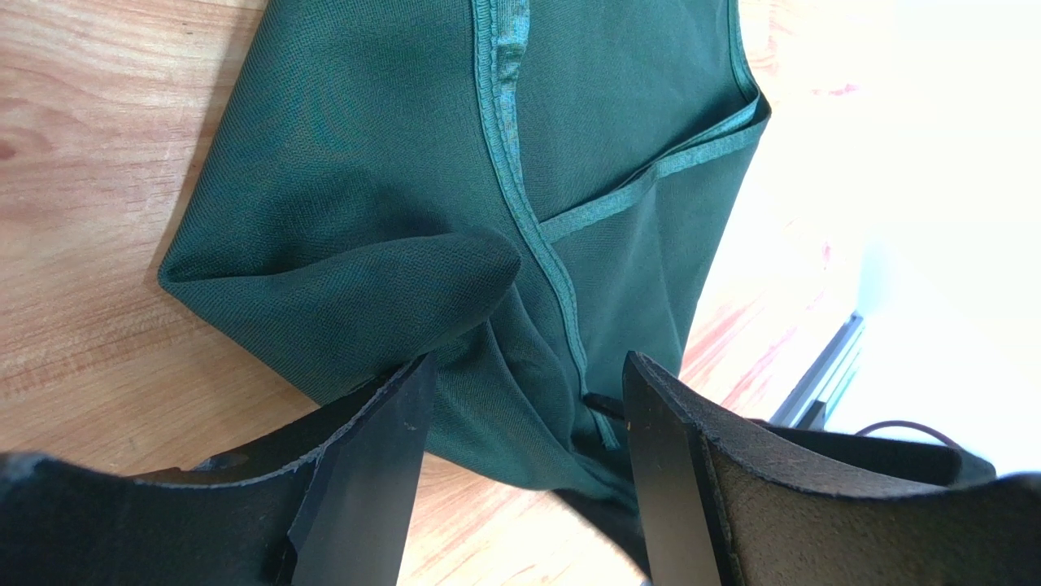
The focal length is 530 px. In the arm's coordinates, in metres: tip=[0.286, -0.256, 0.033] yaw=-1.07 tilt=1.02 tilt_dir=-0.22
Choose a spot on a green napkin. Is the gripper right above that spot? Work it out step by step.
Green napkin: at (368, 184)
Where the gripper would land: (484, 353)
Error right in the picture ≈ -0.030 m
Error up in the picture ≈ 0.049 m
Picture right, in the arm's axes = (cos(yaw), sin(yaw)) = (cos(-1.07), sin(-1.07)) = (0.480, -0.877)
Picture up, in the arm's axes = (-sin(yaw), cos(yaw)) = (0.877, 0.480)
Move = error right * picture right + error up * picture up = -0.030 * (0.480, -0.877) + 0.049 * (0.877, 0.480) = (0.029, 0.050) m
New position = tip + move = (0.286, -0.256) + (0.029, 0.050) = (0.315, -0.206) m
Distance to move = sqrt(0.029^2 + 0.050^2) = 0.058 m
Lined up (within 0.02 m)? 0.058 >= 0.02, so no
